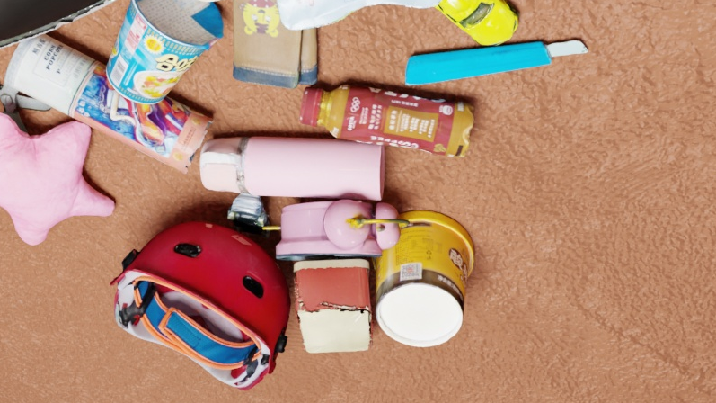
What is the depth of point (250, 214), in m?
0.937
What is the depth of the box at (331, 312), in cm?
95.1
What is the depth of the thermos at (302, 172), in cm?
89.2
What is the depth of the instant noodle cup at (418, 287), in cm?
92.7
